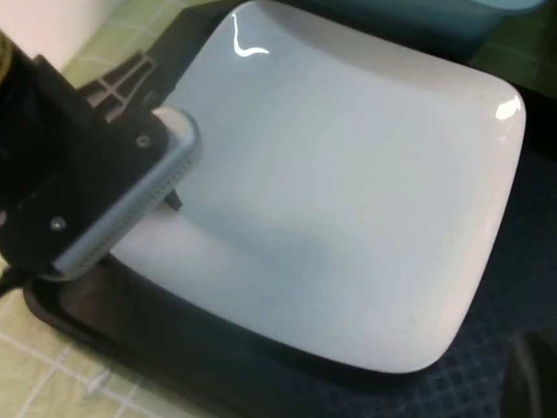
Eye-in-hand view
<question>How far do you reckon the spot at pixel column 124, row 217 is from the spot at pixel column 18, row 240 (cm)?</question>
<answer>3.9</answer>
<question>What is the depth value of the spot at pixel column 476, row 406 (cm)?</question>
<answer>33.9</answer>
<question>Tell me the distance from the camera to the spot at pixel column 412, row 151. In cm, please.</question>
<answer>42.1</answer>
<question>How far does the spot at pixel column 124, row 217 lie from the point of view of this shot (cm)?</question>
<answer>24.7</answer>
<question>I'm checking: the spot at pixel column 18, row 240 further than 42 cm from the camera? Write 1 for yes and 0 for no.</question>
<answer>0</answer>
<question>I want to know how far the spot at pixel column 493, row 118 is from the camera. In cm, please.</question>
<answer>41.7</answer>
<question>distance from camera to the spot at pixel column 124, row 316 (cm)?</question>
<answer>37.7</answer>
